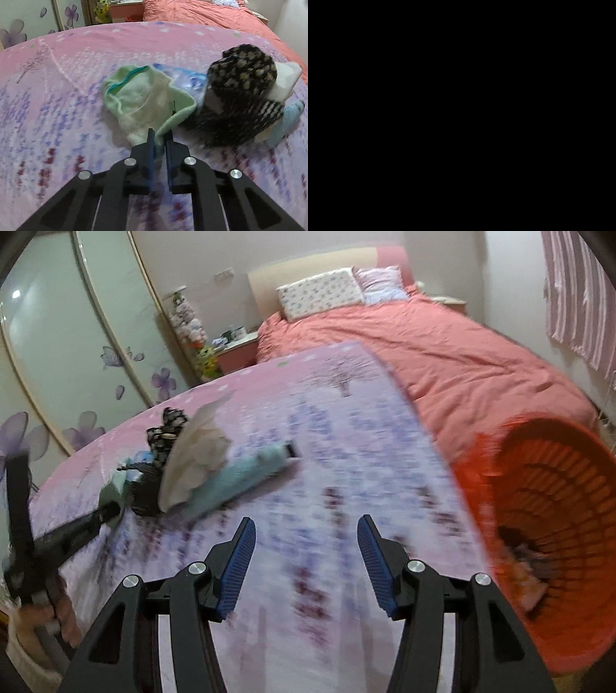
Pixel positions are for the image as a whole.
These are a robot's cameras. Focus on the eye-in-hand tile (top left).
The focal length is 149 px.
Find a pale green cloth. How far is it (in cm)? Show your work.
Location: (146, 104)
Endpoints: (119, 126), (167, 76)
Size in the image = sqrt((167 - 119)**2 + (126 - 76)**2) = 69 px
Actual size ~ 6.5 cm
Distance from the camera = focal length * actual size / size in the image = 149 * 6.5 / 69 = 14.0 cm
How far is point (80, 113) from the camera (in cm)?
15.5
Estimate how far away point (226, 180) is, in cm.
6.6
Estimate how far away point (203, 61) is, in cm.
23.0
